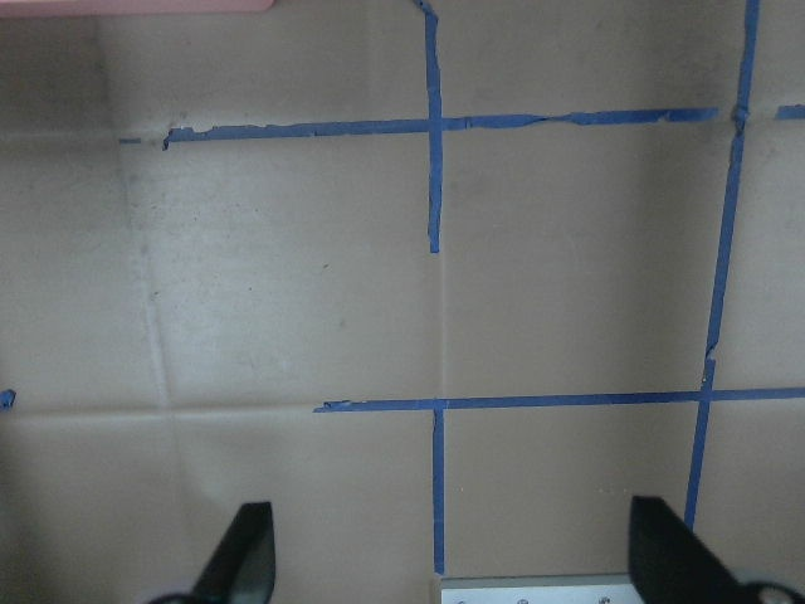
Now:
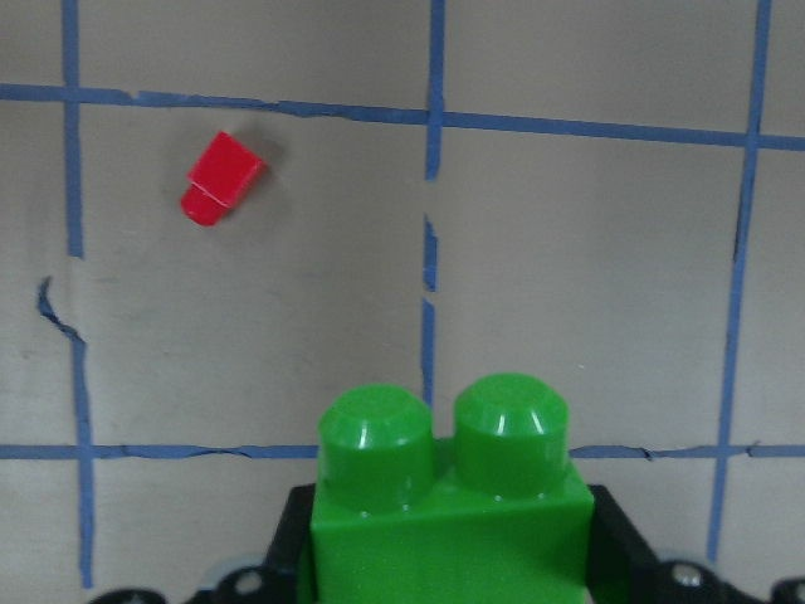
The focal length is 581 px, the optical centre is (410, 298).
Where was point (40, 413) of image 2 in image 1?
[398, 91]
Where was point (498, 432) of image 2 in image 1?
out of view
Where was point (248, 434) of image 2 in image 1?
[578, 104]
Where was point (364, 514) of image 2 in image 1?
out of view
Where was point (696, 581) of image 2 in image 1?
on the gripper
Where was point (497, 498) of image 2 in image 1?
out of view
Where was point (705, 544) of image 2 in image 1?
out of view
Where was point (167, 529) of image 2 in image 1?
[505, 198]
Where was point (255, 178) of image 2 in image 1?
out of view
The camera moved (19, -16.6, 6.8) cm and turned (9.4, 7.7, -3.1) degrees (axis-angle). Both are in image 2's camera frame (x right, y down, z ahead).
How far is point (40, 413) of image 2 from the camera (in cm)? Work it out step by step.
In image 1: (398, 91)
Lens distortion: small
Without the rotation = (398, 91) rotated by (-9.4, -7.7, 3.1) degrees = (330, 189)
Disparity in x = 330 − 40 = 290 px
Pixels from centre = 330 − 410 = -80 px
Depth = (focal length × move right − pixels from centre × move ahead) ÷ disparity = (581 × 19 − (-80) × 6.8) ÷ 290 = (11039 − (-544)) ÷ 290 = 11583 ÷ 290 = 39.9 cm
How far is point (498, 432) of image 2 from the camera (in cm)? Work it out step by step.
In image 1: out of view, so can't triangulate
Depth by eye ≈ 12.9 cm
